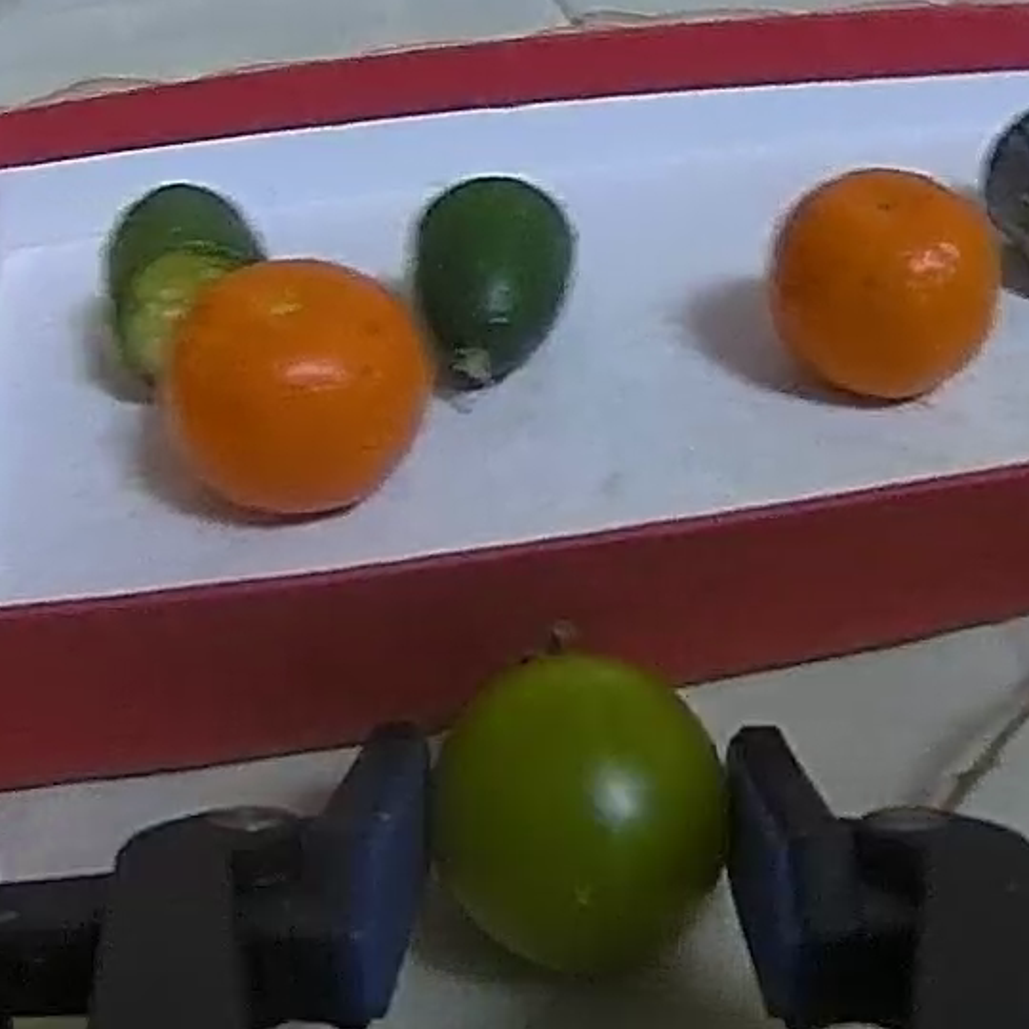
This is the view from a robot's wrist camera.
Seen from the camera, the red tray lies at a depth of 0.172m.
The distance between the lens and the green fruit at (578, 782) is 0.135m.
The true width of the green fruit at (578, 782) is 0.031m.
